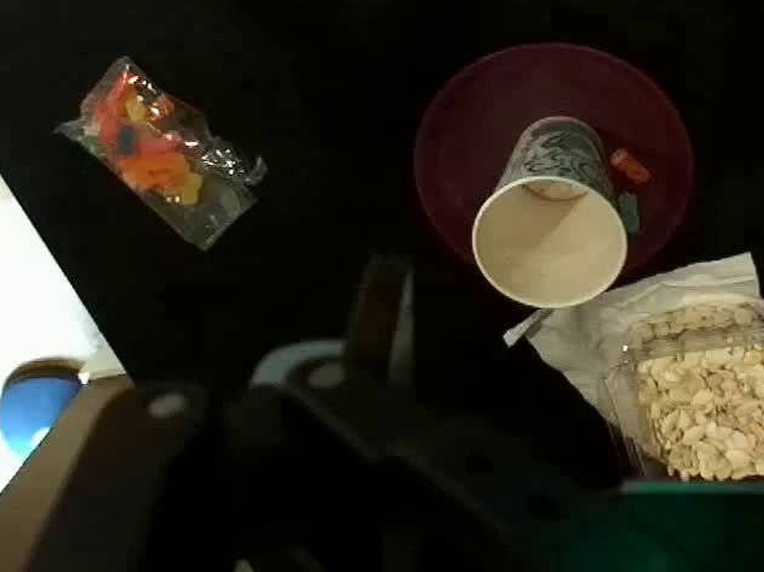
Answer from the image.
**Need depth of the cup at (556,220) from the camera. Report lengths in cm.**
Approximately 59.1cm.

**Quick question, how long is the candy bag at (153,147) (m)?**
Approximately 0.134m.

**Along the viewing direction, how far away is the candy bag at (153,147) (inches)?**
Approximately 24.6in.

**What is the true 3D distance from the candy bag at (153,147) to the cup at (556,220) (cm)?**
Approximately 28.8cm.

